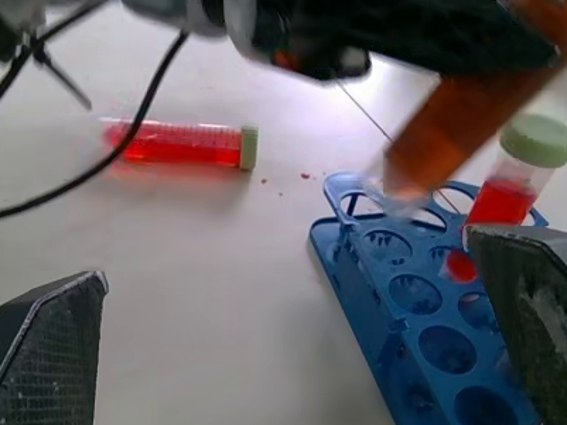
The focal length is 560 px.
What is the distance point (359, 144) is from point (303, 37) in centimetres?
28.5

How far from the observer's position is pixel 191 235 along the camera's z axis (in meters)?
0.351

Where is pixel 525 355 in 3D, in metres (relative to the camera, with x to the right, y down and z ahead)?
(0.037, 0.022, 0.087)

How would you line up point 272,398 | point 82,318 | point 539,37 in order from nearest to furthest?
point 82,318 < point 539,37 < point 272,398

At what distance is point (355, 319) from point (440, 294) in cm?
5.1

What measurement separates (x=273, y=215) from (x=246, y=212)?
19 millimetres

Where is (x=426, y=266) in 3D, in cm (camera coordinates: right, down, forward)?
(7.5, 2.9, 30.0)

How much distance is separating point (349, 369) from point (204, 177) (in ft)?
0.578

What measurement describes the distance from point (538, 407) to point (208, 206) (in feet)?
1.011

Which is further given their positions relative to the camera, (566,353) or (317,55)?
(317,55)

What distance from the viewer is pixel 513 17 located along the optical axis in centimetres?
18.8

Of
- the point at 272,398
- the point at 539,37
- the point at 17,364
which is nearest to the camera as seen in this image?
the point at 17,364

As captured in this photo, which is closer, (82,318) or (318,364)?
(82,318)

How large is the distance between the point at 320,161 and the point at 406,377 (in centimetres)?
21.7

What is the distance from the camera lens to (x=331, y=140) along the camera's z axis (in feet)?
1.556

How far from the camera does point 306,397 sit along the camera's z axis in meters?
0.279

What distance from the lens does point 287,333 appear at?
309mm

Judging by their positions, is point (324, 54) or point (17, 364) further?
point (324, 54)

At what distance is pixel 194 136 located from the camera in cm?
38.6

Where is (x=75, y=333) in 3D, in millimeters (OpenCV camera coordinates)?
(-33, 19, 85)

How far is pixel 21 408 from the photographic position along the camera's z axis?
0.065 m

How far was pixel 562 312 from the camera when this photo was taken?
0.247ft

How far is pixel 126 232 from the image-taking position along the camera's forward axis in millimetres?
338
